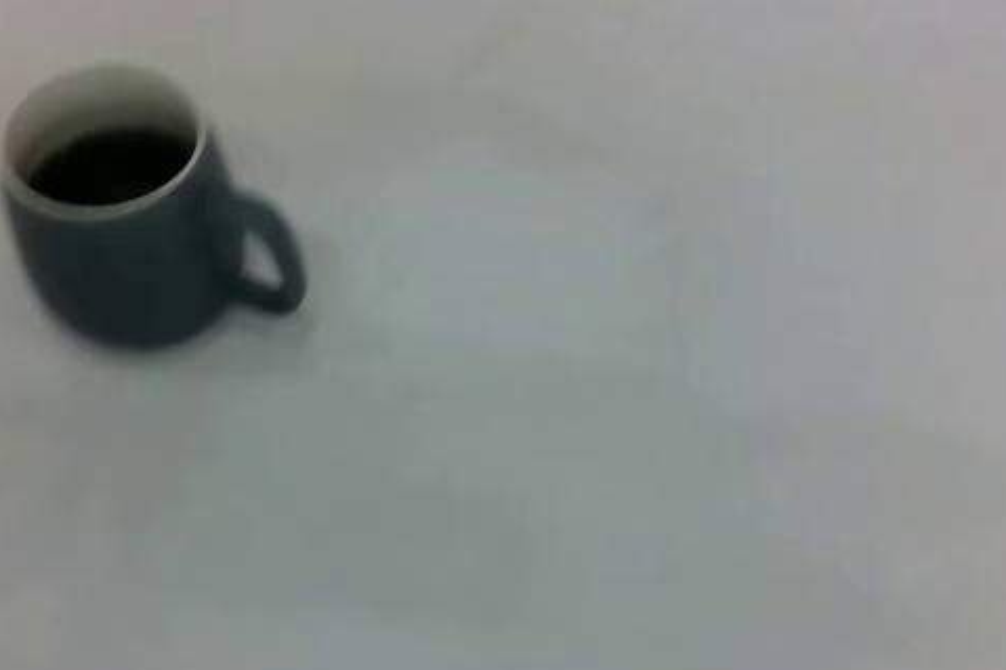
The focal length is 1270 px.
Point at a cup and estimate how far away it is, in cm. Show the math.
Location: (129, 217)
Endpoints: (107, 66), (184, 342)
Apparent span = √((184 - 107)² + (342 - 66)²) = 287 px
Real span ≈ 11.7 cm
Distance = focal length · real span / apparent span = 1270 · 11.7 / 287 = 51.8 cm
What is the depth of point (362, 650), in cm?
50.1
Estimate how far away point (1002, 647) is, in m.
0.51
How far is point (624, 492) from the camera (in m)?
0.54
